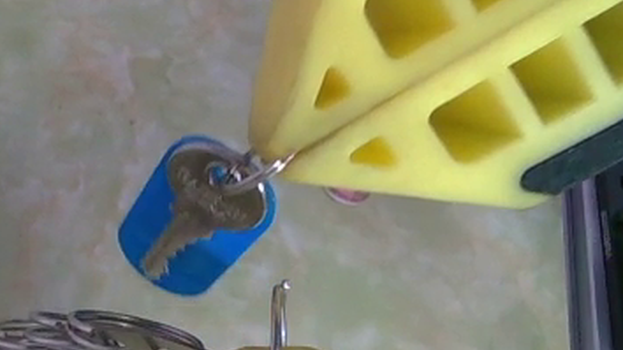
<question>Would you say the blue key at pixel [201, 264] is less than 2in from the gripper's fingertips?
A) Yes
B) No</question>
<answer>A</answer>
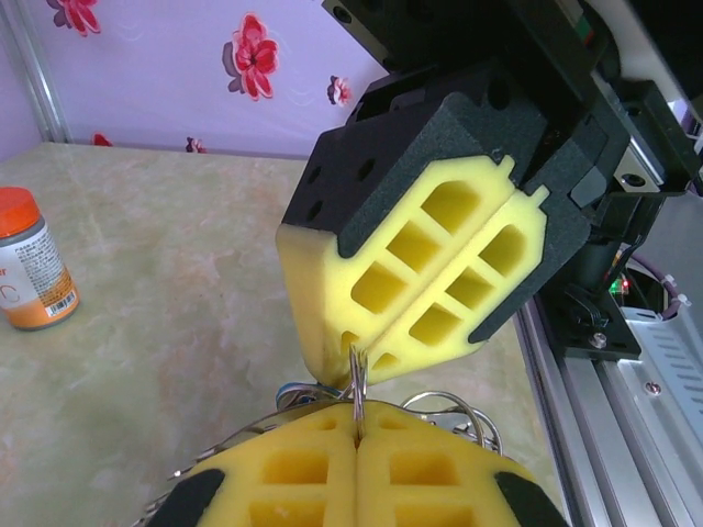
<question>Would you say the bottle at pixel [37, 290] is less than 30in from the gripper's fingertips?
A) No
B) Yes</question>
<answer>B</answer>
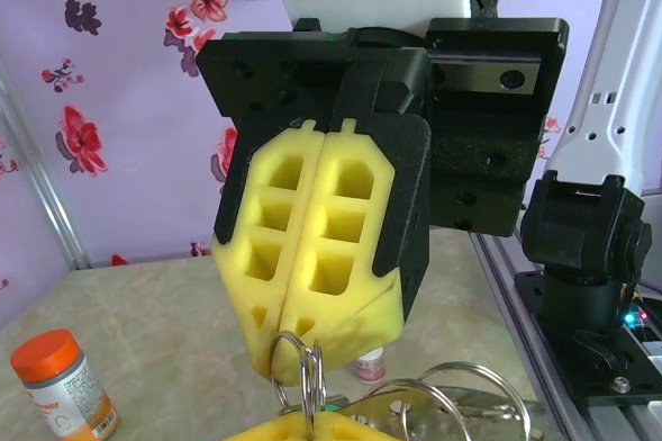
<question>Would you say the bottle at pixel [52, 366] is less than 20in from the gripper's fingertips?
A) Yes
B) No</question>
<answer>A</answer>
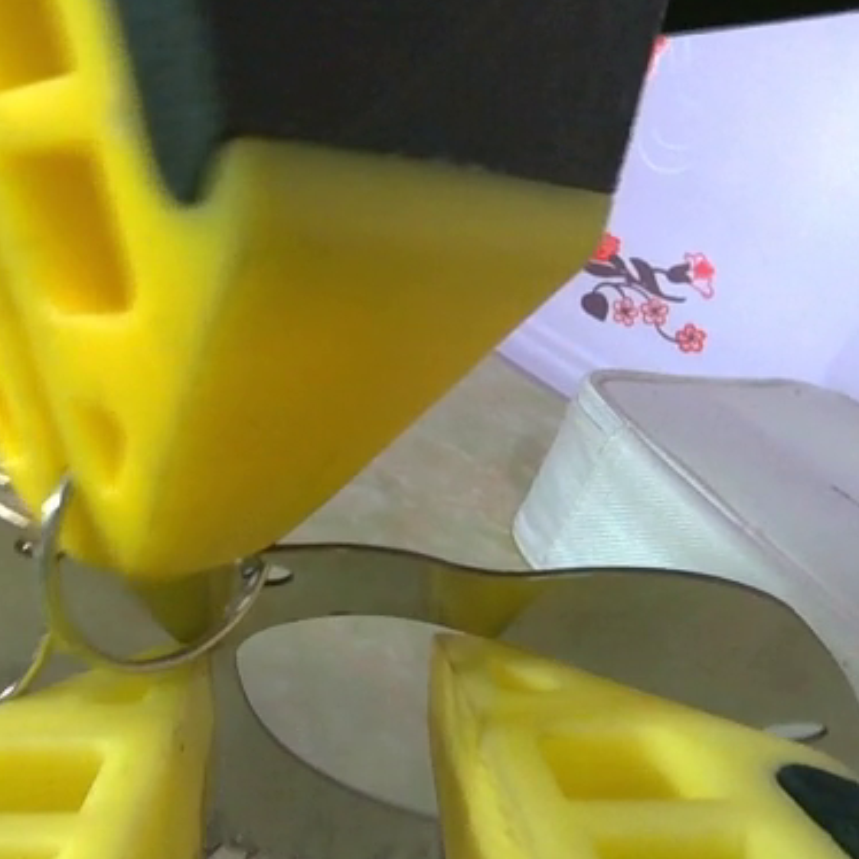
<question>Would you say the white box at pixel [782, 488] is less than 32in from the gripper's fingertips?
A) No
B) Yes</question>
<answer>B</answer>
